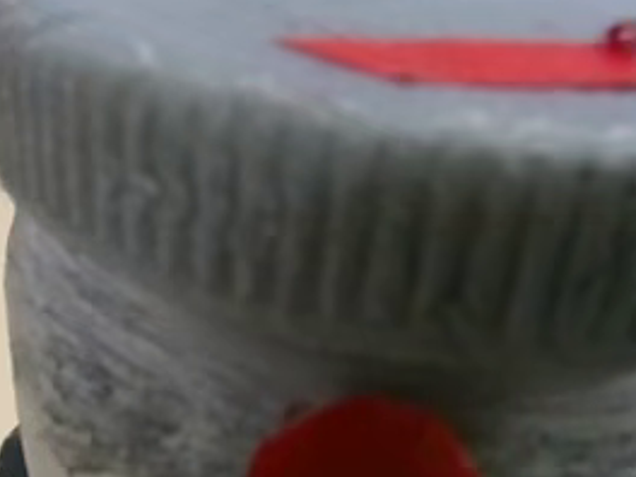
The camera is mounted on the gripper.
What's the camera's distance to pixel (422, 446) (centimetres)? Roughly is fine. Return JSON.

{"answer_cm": 5}

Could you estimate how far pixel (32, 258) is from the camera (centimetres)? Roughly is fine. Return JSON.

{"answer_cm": 6}

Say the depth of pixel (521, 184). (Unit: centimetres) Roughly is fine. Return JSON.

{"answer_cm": 5}

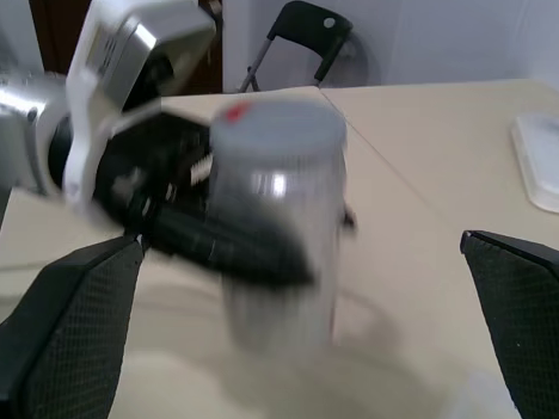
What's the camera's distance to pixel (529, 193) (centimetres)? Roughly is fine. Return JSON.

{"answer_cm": 47}

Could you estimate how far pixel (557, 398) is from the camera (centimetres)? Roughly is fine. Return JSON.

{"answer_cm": 7}

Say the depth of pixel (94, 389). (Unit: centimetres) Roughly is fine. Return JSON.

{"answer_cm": 7}

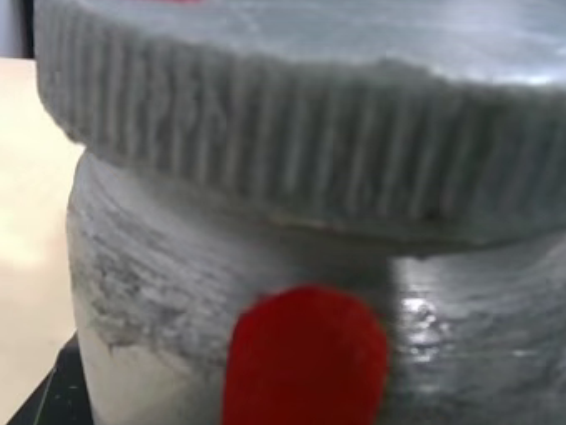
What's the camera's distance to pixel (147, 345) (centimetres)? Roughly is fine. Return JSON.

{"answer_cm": 5}

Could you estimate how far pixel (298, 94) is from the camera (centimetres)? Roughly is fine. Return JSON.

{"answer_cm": 5}

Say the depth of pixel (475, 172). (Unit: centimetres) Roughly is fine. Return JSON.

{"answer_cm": 5}

